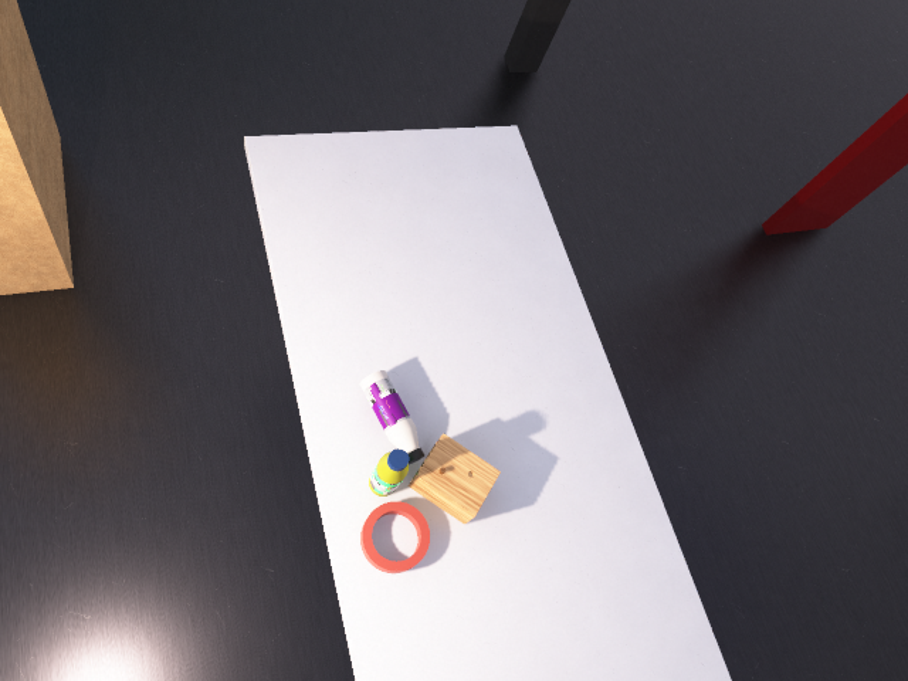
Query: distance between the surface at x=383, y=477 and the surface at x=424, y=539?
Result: 128 mm
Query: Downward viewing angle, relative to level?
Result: 60°
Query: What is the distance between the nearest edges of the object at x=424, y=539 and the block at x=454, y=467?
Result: 30 mm
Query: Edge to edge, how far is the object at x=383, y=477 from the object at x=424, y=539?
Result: 14 mm
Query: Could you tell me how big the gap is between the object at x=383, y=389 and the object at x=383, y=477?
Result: 22 mm
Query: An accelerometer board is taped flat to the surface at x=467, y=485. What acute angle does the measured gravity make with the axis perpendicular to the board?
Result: 1°
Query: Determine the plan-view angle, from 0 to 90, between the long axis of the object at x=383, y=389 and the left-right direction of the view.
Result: 60°
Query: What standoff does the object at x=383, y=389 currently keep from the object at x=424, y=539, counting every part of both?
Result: 62 mm
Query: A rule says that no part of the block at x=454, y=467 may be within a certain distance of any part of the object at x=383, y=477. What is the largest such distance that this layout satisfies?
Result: 18 mm
